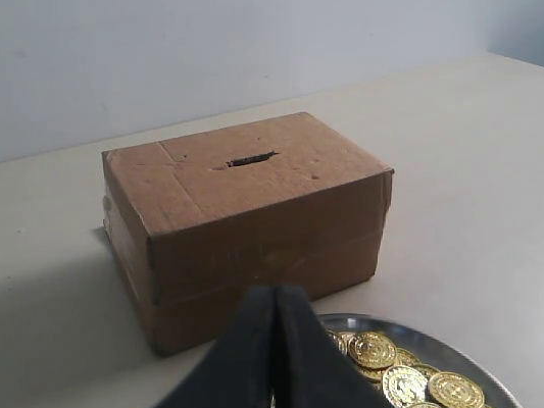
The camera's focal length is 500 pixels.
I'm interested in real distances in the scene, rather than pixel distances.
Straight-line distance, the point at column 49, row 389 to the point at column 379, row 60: 71.7 cm.
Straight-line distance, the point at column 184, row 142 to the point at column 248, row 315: 33.7 cm.
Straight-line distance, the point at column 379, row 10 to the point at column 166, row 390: 68.2 cm.
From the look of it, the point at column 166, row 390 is 34.1 cm from the camera.
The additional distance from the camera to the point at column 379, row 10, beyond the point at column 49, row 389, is 46.4 cm.
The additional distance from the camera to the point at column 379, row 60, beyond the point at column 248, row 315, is 76.0 cm.
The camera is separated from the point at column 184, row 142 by 42.0 cm.
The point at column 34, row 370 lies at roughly 35.4 cm from the camera.
